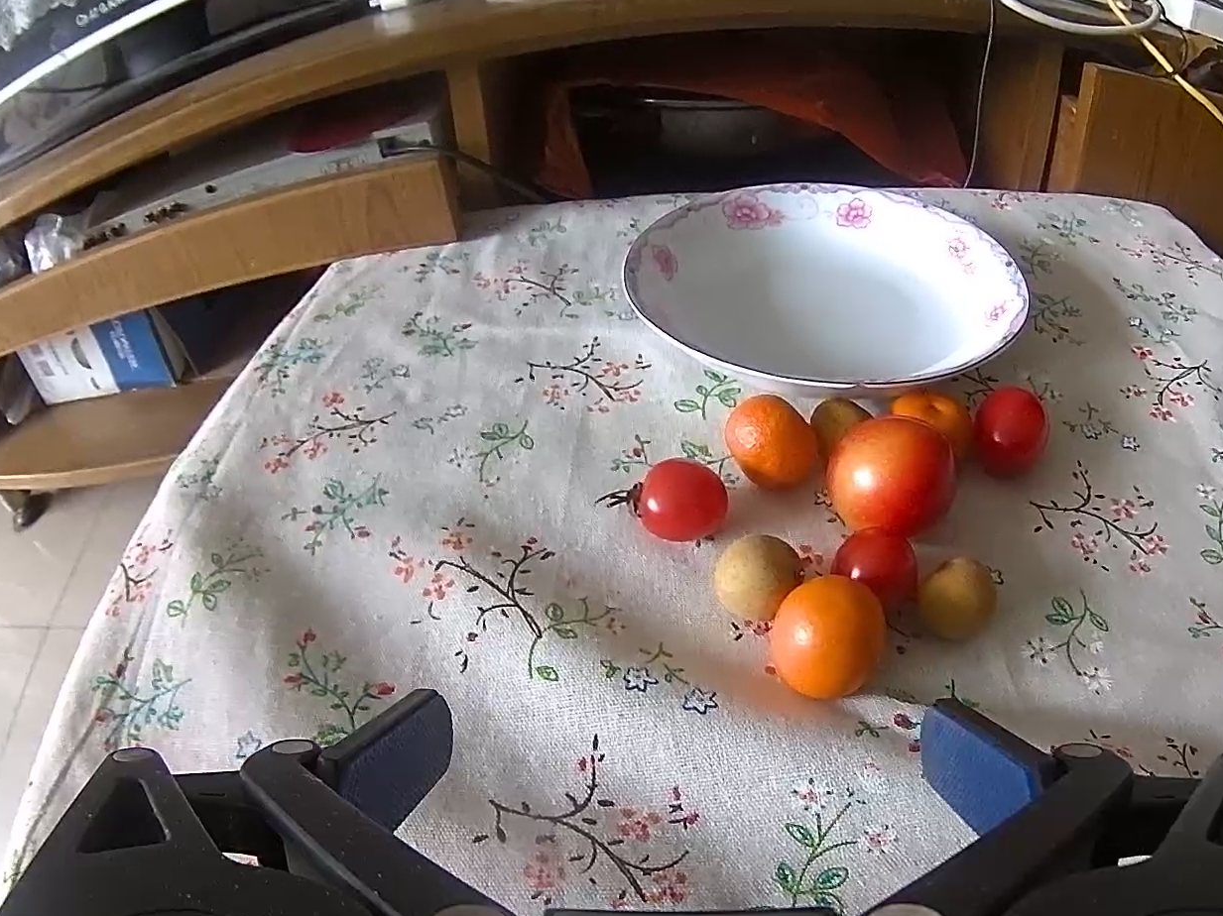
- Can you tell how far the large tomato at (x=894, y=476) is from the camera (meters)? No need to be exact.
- 0.23 meters
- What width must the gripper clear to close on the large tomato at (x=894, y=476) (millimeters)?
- 42 millimeters
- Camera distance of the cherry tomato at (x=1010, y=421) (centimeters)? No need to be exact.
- 26 centimeters
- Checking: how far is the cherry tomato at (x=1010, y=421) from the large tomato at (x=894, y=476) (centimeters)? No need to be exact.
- 7 centimeters
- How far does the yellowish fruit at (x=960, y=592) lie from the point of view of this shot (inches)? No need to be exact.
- 8 inches
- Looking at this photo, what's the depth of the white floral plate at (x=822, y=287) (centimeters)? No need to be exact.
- 35 centimeters
